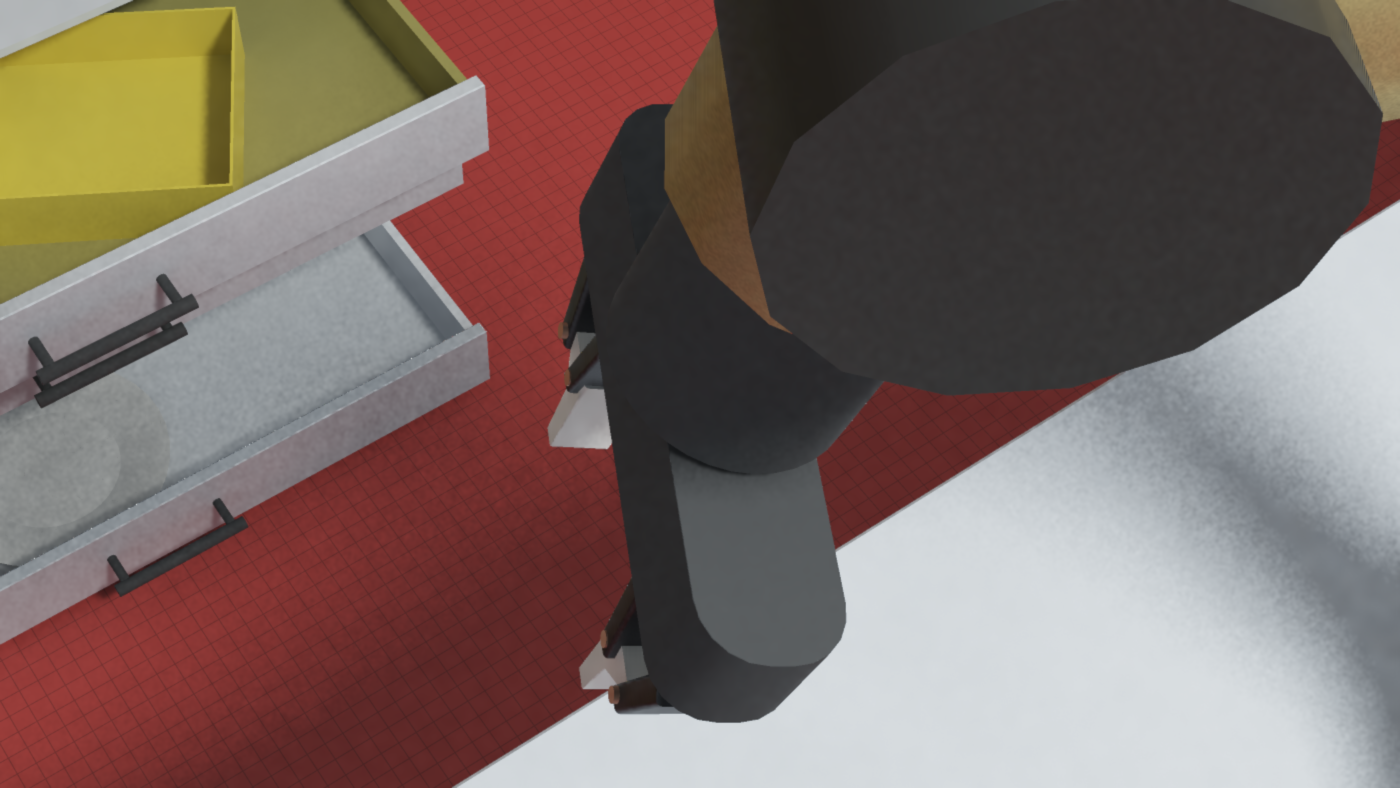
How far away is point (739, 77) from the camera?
1.167 ft

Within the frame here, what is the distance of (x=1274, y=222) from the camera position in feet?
1.172

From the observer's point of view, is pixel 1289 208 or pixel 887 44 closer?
pixel 887 44

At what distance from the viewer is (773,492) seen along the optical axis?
475 mm

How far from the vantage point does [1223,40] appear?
31.7 centimetres

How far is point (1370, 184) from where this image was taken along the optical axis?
1.152ft

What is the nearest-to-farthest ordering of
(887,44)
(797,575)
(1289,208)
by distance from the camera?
(887,44) < (1289,208) < (797,575)

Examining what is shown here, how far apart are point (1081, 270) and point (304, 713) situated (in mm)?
1386

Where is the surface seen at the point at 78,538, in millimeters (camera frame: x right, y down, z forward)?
(-493, 115, 1654)

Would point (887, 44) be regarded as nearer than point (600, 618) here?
Yes

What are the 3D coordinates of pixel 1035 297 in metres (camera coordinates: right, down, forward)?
(0.059, -0.017, 0.368)

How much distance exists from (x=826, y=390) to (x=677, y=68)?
165.8 centimetres

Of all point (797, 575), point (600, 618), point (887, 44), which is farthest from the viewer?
point (600, 618)

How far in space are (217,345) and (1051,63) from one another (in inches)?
63.19

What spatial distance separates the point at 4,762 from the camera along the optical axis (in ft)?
5.354

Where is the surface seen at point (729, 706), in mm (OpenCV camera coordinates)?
(7, 70, 469)

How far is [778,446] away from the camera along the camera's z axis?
463mm

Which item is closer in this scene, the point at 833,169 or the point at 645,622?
the point at 833,169

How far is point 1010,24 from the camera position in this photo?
309mm

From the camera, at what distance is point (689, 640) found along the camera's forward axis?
0.457m

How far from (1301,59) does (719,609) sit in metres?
0.187

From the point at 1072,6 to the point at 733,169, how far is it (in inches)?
4.05

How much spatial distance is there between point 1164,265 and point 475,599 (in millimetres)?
1405
